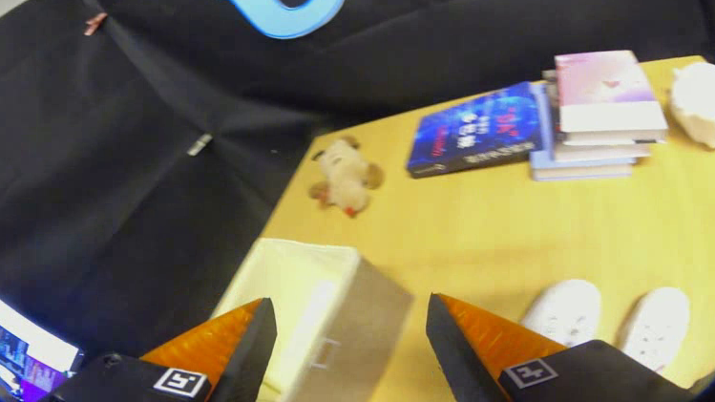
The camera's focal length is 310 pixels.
Question: From where this photo was taken, how far away is the small tan plush toy seen at (344,176)?
Answer: Around 65.1 centimeters

Question: Identify whichever of the wooden table seen at (542,233) and the pale fabric storage box seen at (327,317) lies farther from the camera.
Answer: The wooden table

Question: how far apart the pale fabric storage box seen at (327,317) and the small tan plush toy seen at (344,176)
Answer: Around 40.5 centimeters

